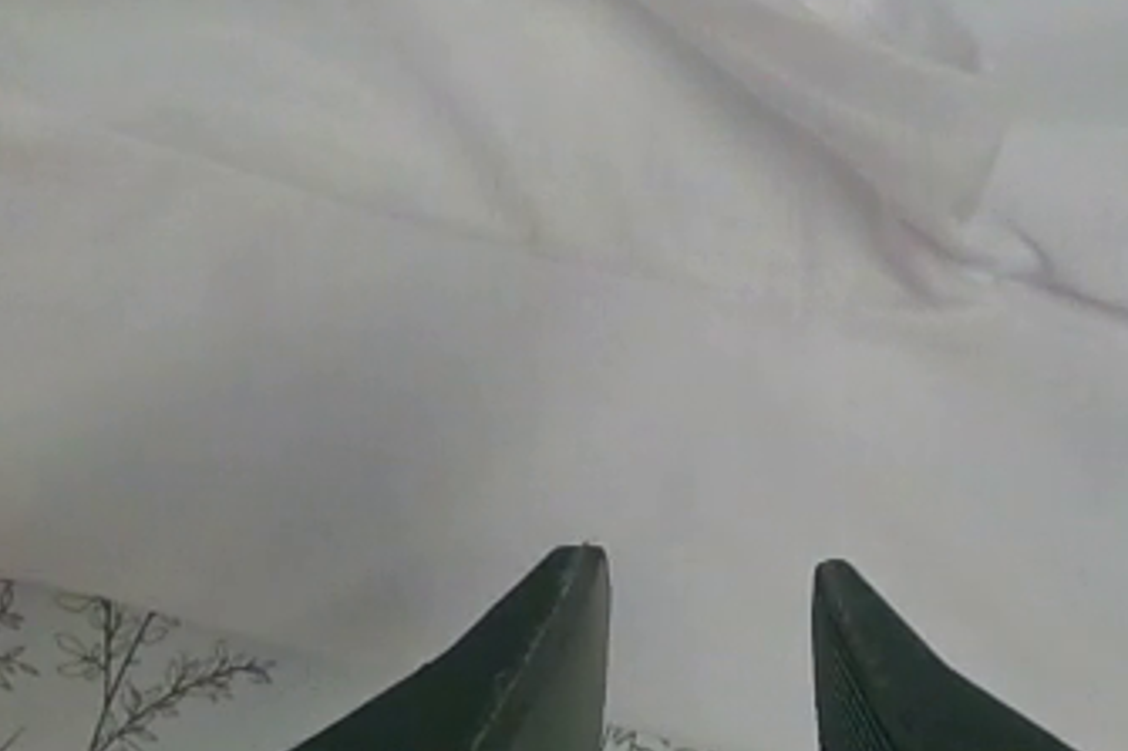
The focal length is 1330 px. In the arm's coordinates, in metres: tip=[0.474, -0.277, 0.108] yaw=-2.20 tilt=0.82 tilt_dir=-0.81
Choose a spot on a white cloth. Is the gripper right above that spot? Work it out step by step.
White cloth: at (203, 217)
Spot straight below the gripper: (609, 486)
Offset right in the picture ≈ -0.069 m
Offset up in the picture ≈ 0.047 m
Picture right, in the arm's axes = (cos(yaw), sin(yaw)) = (cos(-2.20), sin(-2.20)) = (-0.589, -0.808)
Picture up, in the arm's axes = (-sin(yaw), cos(yaw)) = (0.808, -0.589)
Move = offset right · picture right + offset up · picture up = -0.069 · (-0.589, -0.808) + 0.047 · (0.808, -0.589) = (0.079, 0.028) m
Goal = tip + move = (0.474, -0.277) + (0.079, 0.028) = (0.553, -0.249) m
Length of the move = √(0.079² + 0.028²) = 0.084 m
Lined up (within 0.02 m)? 0.084 ≥ 0.02, so no
